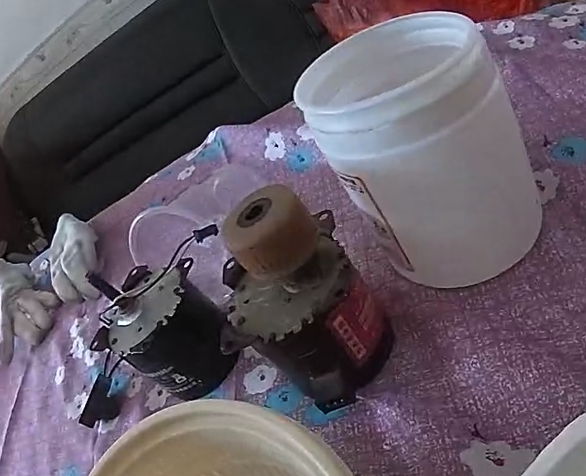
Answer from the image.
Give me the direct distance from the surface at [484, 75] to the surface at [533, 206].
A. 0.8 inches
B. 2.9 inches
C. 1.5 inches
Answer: B
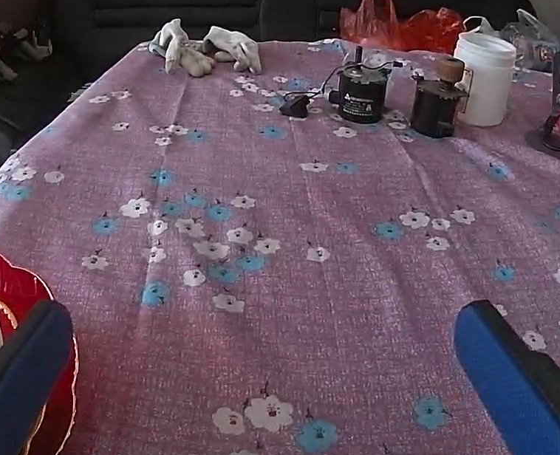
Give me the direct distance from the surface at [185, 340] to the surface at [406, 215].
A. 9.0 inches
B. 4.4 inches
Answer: A
